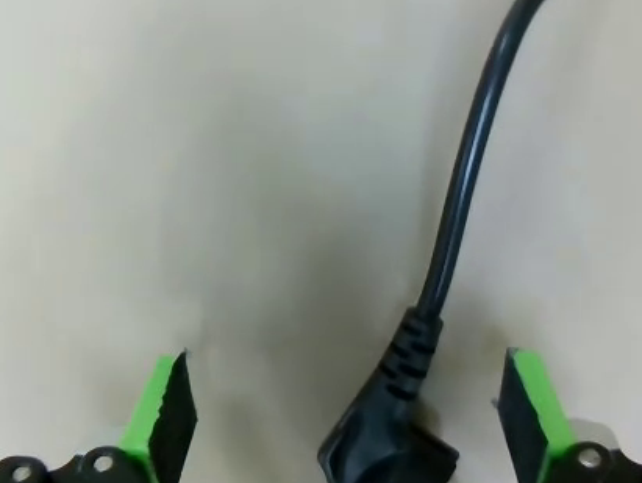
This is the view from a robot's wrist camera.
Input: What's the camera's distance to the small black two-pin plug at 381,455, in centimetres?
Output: 14.3 cm.
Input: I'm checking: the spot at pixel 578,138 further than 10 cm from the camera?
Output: Yes.
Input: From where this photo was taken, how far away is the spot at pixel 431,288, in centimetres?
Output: 14.7 cm.
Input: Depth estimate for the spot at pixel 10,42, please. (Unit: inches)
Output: 6.5 in.
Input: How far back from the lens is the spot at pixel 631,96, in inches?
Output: 6.3 in.
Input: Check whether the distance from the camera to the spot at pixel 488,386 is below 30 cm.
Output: Yes.
